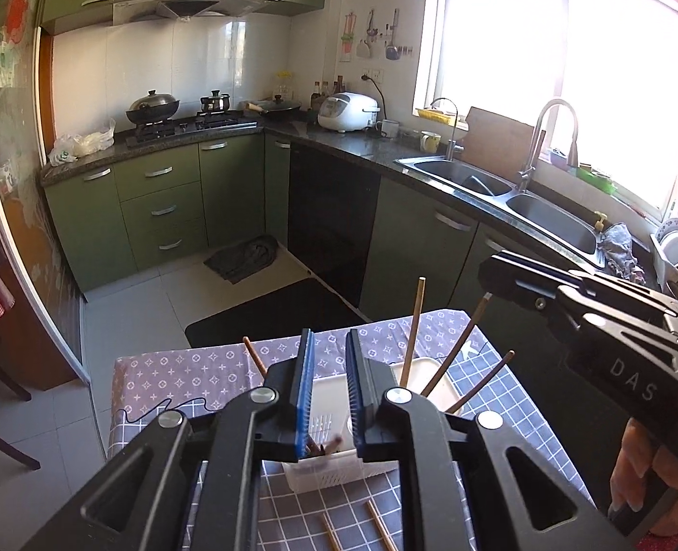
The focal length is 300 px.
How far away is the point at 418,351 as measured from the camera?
453 mm

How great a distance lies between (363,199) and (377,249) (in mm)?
209

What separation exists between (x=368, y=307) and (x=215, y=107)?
146.6 cm

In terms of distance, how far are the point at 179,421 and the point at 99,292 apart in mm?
1881

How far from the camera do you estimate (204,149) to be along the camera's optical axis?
4.482 ft

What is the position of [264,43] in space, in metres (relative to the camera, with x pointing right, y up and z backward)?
(-0.529, 1.699, -1.631)

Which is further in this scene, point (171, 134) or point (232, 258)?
point (232, 258)

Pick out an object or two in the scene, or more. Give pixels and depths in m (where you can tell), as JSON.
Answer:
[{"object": "white slotted plastic utensil caddy", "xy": [326, 473], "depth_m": 0.211}, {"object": "steel double sink", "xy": [499, 182], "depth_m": 1.053}, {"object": "tallest", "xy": [414, 331]}, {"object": "black floor mat", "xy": [278, 312], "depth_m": 1.490}, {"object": "small table", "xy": [176, 375], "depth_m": 0.366}]

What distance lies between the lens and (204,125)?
1416 millimetres

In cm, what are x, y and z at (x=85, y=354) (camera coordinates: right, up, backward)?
(-125.6, -40.7, -103.6)

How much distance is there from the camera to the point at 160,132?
128.2 centimetres

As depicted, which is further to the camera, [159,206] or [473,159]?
[159,206]

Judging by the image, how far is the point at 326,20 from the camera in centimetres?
144.8

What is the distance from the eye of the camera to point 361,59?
1470 millimetres

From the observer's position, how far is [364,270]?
1310 millimetres

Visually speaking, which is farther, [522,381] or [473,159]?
[473,159]

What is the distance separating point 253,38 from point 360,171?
1539 mm

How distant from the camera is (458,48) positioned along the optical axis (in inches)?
44.33
